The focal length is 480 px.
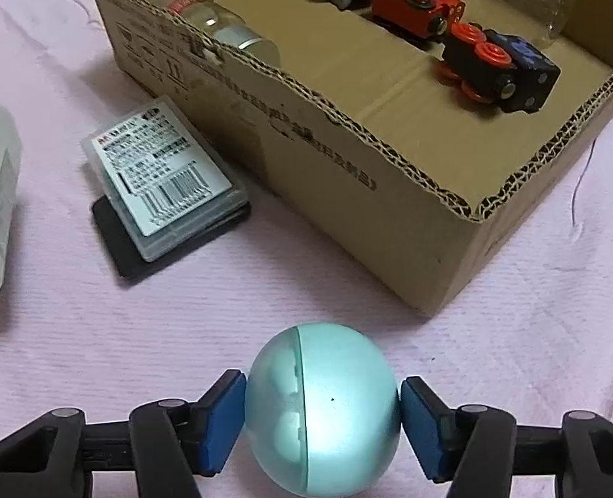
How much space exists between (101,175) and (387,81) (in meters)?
0.156

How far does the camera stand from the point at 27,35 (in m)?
0.326

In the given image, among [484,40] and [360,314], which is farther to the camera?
[484,40]

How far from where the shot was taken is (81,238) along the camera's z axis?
0.743 feet

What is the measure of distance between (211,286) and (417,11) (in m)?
0.191

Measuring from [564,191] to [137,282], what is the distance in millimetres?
221

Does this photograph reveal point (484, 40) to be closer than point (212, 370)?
No

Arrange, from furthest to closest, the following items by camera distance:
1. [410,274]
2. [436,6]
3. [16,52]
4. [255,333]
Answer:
[16,52] → [436,6] → [255,333] → [410,274]

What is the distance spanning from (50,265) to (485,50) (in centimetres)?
23.8

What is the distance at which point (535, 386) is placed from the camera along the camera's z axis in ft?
0.601

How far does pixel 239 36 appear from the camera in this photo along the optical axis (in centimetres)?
21.8

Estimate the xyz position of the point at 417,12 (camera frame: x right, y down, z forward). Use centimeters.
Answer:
(6.3, -13.8, 25.5)

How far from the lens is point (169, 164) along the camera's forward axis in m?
0.222

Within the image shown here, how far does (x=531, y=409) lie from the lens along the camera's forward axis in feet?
0.585

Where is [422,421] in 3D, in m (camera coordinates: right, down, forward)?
(0.028, 0.042, 0.113)

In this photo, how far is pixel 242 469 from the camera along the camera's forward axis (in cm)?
17.3

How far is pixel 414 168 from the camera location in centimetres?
14.2

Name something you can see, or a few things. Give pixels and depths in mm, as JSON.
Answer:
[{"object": "teal egg", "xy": [321, 412], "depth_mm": 124}]
